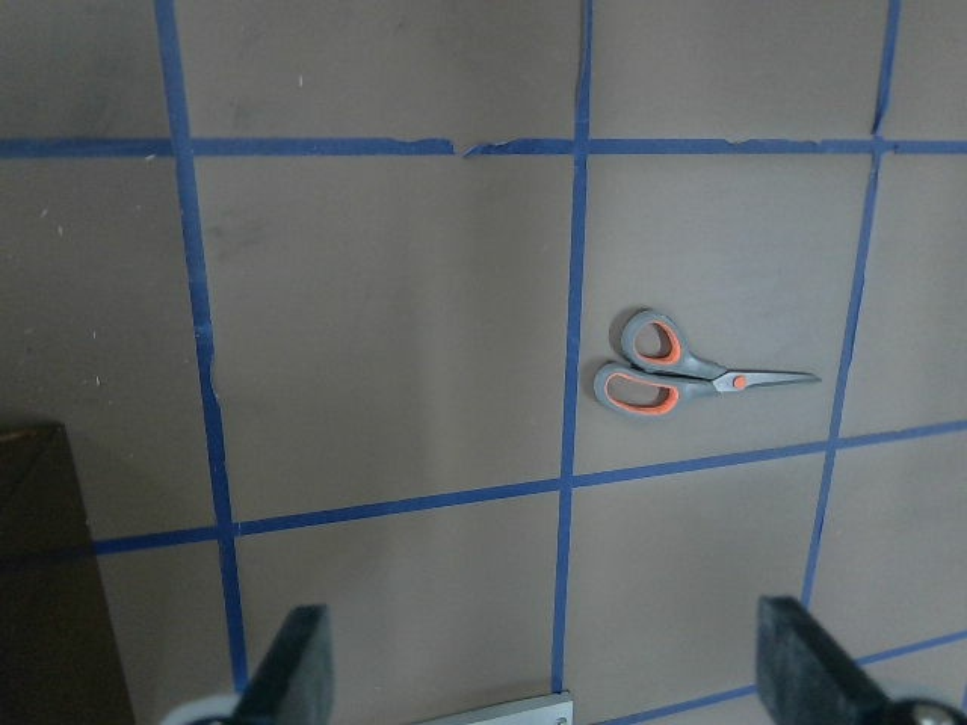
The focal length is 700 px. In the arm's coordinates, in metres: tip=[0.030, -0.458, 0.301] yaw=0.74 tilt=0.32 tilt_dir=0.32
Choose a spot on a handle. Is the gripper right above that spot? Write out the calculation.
Handle: pixel (676, 361)
Going straight down, the gripper lands at: (366, 351)
Error right in the image ≈ 0.219 m
Error up in the image ≈ -0.024 m
Image right, in the arm's axes = (cos(yaw), sin(yaw)) = (cos(0.74), sin(0.74)) = (0.738, 0.674)
Image up, in the arm's axes = (-sin(yaw), cos(yaw)) = (-0.674, 0.738)
Move = error right × image right + error up × image up = 0.219 × (0.738, 0.674) + (-0.024) × (-0.674, 0.738) = (0.178, 0.130) m
Target = tip + move = (0.030, -0.458) + (0.178, 0.130) = (0.208, -0.328) m
Length of the move = √(0.178² + 0.130²) = 0.220 m
Lined up (within 0.02 m)? 0.220 ≥ 0.02, so no
